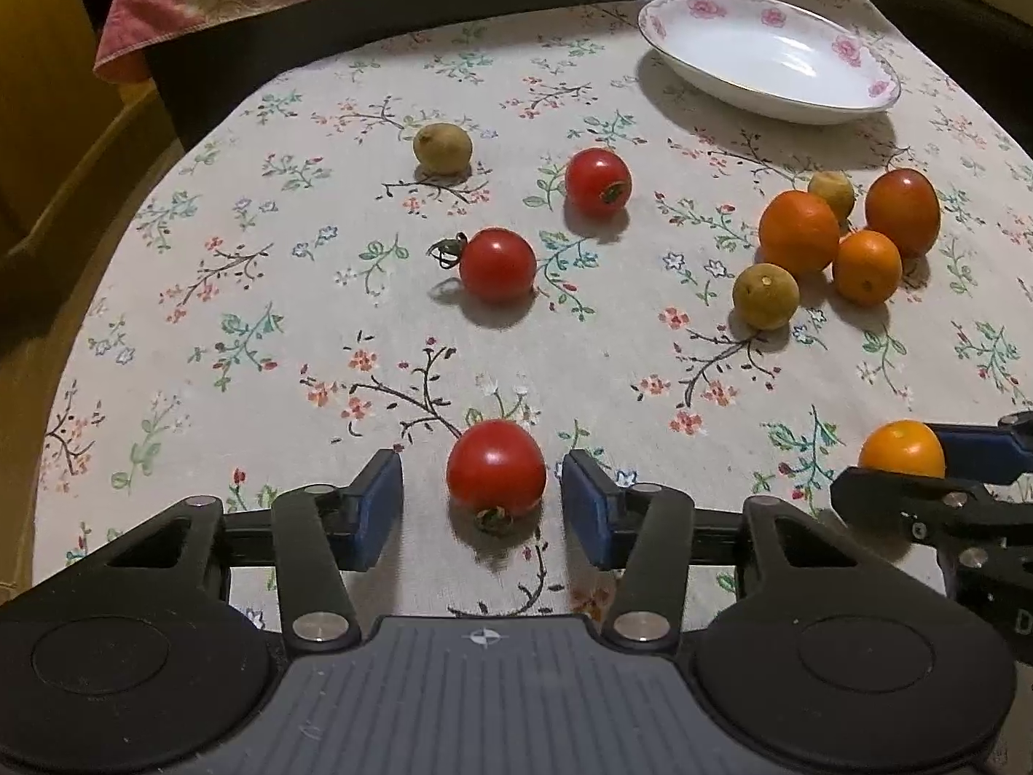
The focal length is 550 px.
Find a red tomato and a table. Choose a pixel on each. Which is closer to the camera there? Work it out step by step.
Red tomato: pixel (495, 468), depth ≈ 14.8 cm
Table: pixel (210, 313), depth ≈ 22.3 cm
Depths: 14.8 < 22.3
Answer: red tomato
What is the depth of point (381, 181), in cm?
27.0
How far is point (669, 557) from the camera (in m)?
0.08
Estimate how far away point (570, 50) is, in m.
0.35
